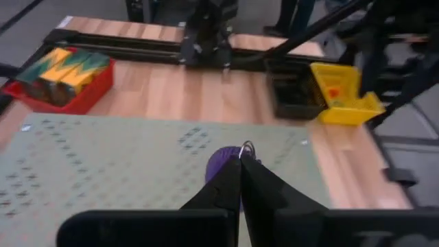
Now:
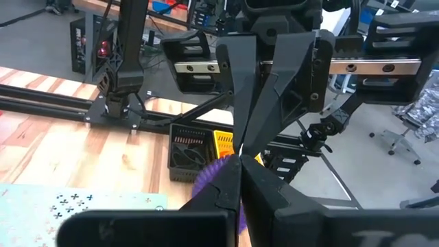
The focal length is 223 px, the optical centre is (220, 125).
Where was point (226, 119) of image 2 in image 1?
[313, 51]
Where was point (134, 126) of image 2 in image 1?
[227, 65]
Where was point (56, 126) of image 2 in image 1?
[156, 70]
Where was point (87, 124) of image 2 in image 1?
[182, 66]
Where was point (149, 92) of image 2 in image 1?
[228, 29]
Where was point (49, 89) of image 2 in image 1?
[136, 35]
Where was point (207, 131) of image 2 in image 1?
[303, 65]
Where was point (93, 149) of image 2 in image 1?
[194, 90]
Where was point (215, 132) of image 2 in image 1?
[313, 65]
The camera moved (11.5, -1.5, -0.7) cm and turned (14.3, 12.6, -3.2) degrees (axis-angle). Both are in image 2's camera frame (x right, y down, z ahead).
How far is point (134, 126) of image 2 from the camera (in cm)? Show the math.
Match in image 1: (227, 65)
Lens distortion: small
Corrected for the turn = (227, 65) rotated by (-14.3, -12.6, 3.2) degrees = (180, 121)
Shift in x = 180 - 134 = 46 px
Pixels from centre = 180 - 220 = -40 px
Depth = (focal length · move right - pixels from centre · move ahead) / shift = (223 · 11.5 - (-40) · (-0.7)) / 46 = (2564.5 - 28) / 46 = 2536.5 / 46 = 55.1 cm
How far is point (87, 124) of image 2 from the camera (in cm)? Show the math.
Match in image 1: (182, 66)
Lens distortion: small
Corrected for the turn = (182, 66) rotated by (-14.3, -12.6, 3.2) degrees = (133, 118)
Shift in x = 133 - 87 = 46 px
Pixels from centre = 133 - 220 = -87 px
Depth = (focal length · move right - pixels from centre · move ahead) / shift = (223 · 11.5 - (-87) · (-0.7)) / 46 = (2564.5 - 60.9) / 46 = 2503.6 / 46 = 54.4 cm
